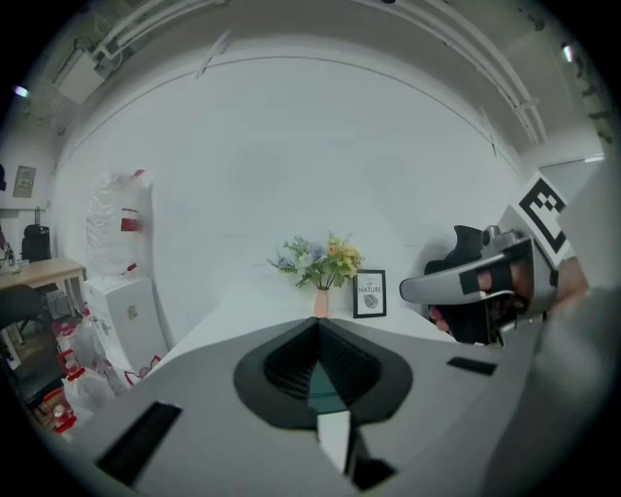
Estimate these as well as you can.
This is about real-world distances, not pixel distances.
**Question:** Please estimate how far the point at (422,252) lies from the point at (269,228).
**Answer:** roughly 74.6 cm

**Question:** If I'm looking through this camera, how far away is the point at (422,252)?
**Answer:** Somewhere near 64.8 cm.

**Question:** What's the z-distance of the point at (268,117) from the camera?
**Answer:** The point at (268,117) sits about 52.2 cm away.

**Question:** What's the z-distance of the point at (307,178) from the camera?
**Answer:** Estimated at 56.5 cm.

